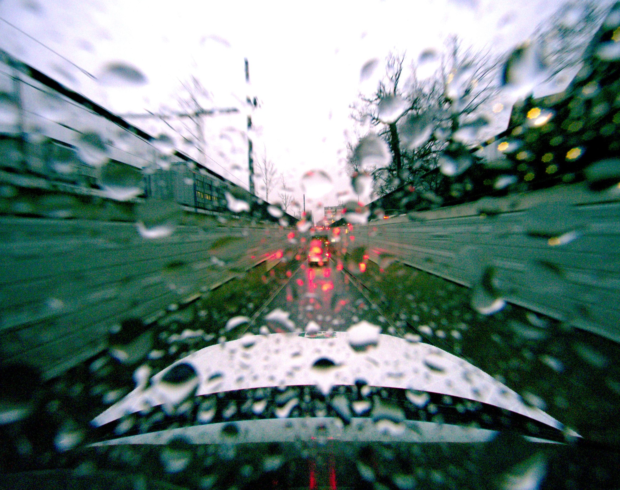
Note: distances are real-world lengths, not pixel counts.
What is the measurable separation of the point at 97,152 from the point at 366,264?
39.6 feet

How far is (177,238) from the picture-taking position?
354cm

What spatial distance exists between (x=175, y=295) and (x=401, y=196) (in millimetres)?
7236

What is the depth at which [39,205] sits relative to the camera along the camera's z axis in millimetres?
1847

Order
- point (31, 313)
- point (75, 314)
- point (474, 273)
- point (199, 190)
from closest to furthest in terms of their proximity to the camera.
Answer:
1. point (31, 313)
2. point (75, 314)
3. point (474, 273)
4. point (199, 190)

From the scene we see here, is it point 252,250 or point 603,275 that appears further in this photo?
point 252,250

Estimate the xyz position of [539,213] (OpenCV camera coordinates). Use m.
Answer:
(2.74, -0.36, 2.83)

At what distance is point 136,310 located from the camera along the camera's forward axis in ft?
8.89

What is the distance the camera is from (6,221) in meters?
1.61

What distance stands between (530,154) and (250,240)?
659 centimetres

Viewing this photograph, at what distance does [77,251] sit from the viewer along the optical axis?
2.06m

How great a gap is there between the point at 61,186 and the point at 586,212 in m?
4.93

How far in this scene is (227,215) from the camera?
19.4ft

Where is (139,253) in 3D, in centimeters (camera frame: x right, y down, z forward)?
(-208, 12, 275)

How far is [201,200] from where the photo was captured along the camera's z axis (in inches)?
187

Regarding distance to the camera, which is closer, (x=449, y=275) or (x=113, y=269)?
(x=113, y=269)

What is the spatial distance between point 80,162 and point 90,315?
150 cm

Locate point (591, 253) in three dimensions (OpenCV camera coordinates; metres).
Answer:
(2.71, 0.10, 2.26)

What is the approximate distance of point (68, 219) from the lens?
2007 mm

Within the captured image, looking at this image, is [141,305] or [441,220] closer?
[141,305]

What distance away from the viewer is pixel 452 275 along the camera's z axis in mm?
4683

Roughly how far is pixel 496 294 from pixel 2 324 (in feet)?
17.4

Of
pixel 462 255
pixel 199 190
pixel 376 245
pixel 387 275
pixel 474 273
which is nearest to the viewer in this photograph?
pixel 474 273
